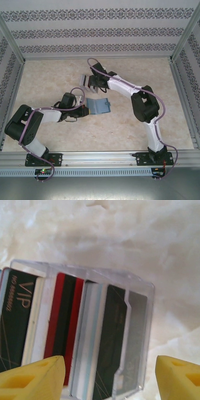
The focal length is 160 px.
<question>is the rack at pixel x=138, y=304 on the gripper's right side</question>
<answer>yes</answer>
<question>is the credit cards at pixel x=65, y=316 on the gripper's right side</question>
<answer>no</answer>
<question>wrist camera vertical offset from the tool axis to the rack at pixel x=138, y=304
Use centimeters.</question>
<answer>up: 0.7</answer>
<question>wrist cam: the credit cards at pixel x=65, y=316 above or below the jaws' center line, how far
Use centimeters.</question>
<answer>up: 1.0</answer>
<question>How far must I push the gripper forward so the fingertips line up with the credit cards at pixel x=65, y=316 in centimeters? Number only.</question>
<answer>3.5</answer>
